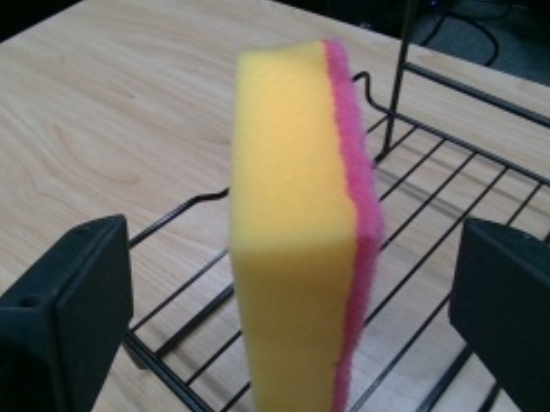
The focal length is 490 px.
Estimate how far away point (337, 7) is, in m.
1.374
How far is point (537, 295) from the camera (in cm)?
7.6
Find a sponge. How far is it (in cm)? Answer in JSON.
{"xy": [299, 232], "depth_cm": 9.0}
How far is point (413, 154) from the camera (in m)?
0.306
